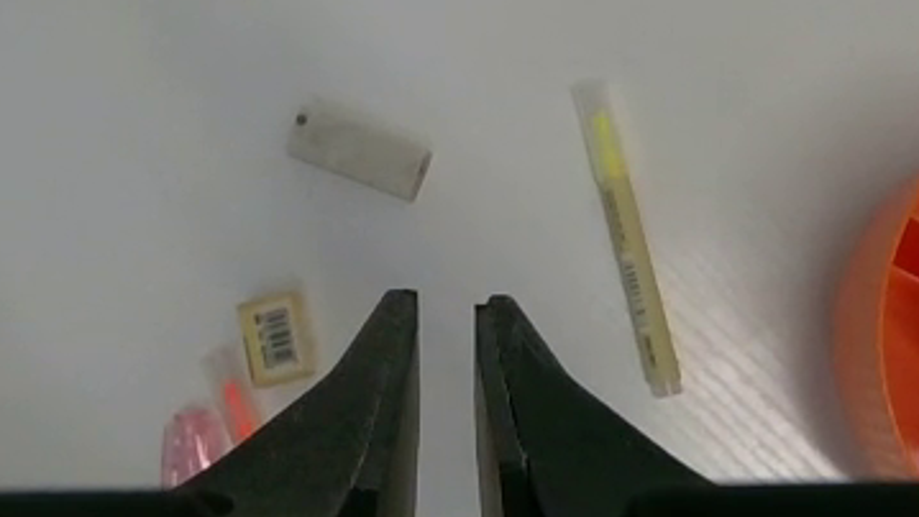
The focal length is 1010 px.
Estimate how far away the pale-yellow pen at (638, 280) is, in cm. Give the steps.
True size: about 12.0 cm
Edges: (587, 82), (668, 394)
Apparent size = sqrt((668 - 587)^2 + (394 - 82)^2) = 322 px
Distance from the camera = focal length * true size / apparent size = 1010 * 12.0 / 322 = 37.6 cm
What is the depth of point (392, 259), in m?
0.39
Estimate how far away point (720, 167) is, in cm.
37.4
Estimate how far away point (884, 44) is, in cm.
37.3
